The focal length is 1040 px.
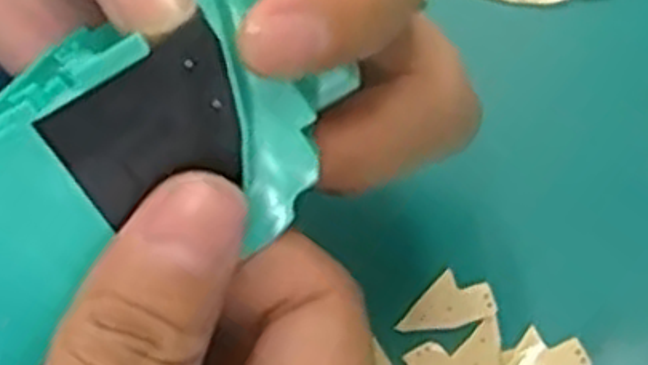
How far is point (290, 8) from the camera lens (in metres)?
0.164

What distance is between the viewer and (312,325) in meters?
0.177

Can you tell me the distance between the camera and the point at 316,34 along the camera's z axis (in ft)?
0.541

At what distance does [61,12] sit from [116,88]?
0.258ft

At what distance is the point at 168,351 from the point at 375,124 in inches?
2.24

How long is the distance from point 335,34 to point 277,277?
44 millimetres

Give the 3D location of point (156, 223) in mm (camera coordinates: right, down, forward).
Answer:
(-25, 6, 163)

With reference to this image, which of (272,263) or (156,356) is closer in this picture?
(156,356)

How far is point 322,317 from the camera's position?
17.8cm

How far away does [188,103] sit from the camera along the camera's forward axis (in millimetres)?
165

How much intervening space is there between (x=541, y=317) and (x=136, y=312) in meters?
0.136

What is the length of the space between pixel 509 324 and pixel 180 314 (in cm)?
12.8

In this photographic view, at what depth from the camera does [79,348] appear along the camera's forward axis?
157 millimetres

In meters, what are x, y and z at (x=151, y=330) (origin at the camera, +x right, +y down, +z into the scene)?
(-0.025, 0.022, 0.159)

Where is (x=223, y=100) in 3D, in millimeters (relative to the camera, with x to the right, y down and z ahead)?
(-15, -13, 165)

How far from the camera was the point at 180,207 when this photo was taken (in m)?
0.164

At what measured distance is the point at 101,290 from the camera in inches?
6.30

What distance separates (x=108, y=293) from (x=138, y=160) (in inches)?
0.87

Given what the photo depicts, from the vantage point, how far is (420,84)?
0.199 meters
